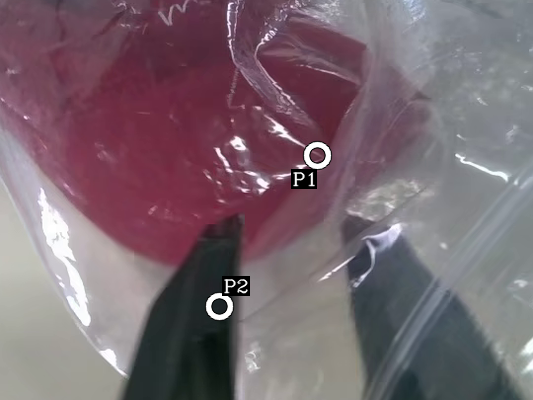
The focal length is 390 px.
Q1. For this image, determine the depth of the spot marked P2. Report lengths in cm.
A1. 6.8 centimeters.

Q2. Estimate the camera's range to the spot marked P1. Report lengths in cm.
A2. 12.8 centimeters.

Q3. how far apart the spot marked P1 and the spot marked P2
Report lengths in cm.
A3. 7.3 centimeters.

